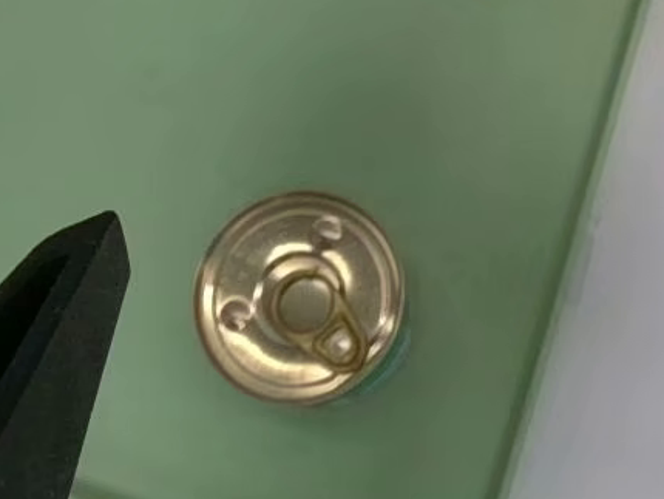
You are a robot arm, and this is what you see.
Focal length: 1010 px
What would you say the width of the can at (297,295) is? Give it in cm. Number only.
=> 7
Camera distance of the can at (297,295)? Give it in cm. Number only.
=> 31
